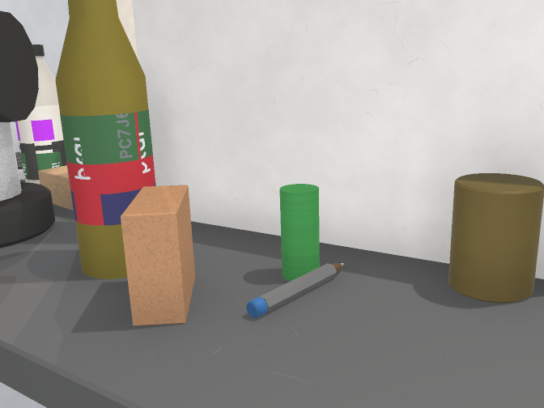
**Question:** Please report the distance between the lens and the cylinder @ (495,236).
Options: 30.6 cm | 152.9 cm | 89.4 cm | 52.3 cm
**Answer:** 30.6 cm

**Question:** Which one is more in the foreground, the box @ (159,255) or pixel (314,121)?
Options: pixel (314,121) | the box @ (159,255)
**Answer:** the box @ (159,255)

**Question:** If you measured from the camera, would pixel (155,118) or the pencil @ (291,290) be closer?
Options: pixel (155,118) | the pencil @ (291,290)
**Answer:** the pencil @ (291,290)

